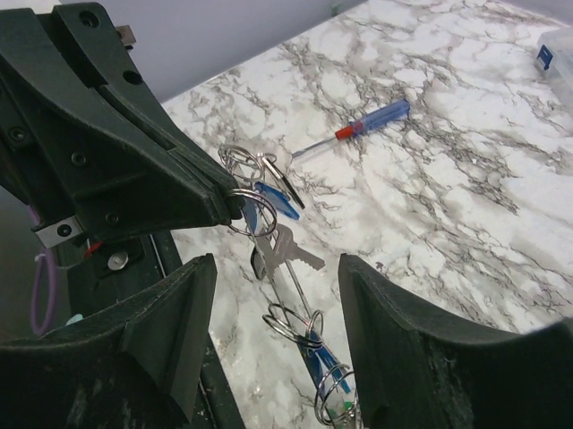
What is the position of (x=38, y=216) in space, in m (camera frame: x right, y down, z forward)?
(-0.121, 0.000, 0.167)

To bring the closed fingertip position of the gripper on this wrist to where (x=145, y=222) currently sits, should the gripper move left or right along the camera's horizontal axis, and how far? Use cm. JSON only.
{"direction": "left", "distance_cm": 5.7}

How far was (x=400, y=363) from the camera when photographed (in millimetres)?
67

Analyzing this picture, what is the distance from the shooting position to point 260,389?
0.359m

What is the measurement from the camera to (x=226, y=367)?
0.378m

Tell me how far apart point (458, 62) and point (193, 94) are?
479 millimetres

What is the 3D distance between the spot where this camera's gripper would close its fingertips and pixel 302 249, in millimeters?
264

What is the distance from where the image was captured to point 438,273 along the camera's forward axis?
1.266 feet

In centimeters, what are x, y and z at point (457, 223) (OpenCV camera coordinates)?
(19.9, 0.8, 41.3)

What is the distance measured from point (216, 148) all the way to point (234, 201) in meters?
0.477

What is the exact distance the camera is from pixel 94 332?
69 mm

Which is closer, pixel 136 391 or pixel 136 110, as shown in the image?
pixel 136 391

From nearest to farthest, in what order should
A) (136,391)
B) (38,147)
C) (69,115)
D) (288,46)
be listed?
1. (136,391)
2. (69,115)
3. (38,147)
4. (288,46)

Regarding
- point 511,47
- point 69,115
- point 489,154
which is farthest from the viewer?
point 511,47

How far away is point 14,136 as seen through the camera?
0.480 feet

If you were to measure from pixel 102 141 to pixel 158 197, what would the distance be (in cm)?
3.5

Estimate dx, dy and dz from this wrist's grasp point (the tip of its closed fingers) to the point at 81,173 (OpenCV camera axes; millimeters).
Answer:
(-87, -39, 7)

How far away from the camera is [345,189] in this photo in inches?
18.77

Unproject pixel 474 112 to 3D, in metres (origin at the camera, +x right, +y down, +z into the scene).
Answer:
(0.268, -0.152, 0.504)

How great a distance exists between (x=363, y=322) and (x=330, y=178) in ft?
1.323

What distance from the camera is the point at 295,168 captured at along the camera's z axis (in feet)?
1.698

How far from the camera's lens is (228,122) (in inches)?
24.04

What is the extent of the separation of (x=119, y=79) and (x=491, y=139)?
1.556ft

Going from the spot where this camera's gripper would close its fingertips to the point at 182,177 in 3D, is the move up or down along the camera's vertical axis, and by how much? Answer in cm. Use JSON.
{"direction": "up", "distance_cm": 3.4}

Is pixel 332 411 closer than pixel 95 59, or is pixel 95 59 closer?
pixel 95 59

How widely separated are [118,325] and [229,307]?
0.354 metres

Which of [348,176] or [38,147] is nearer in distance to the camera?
[38,147]
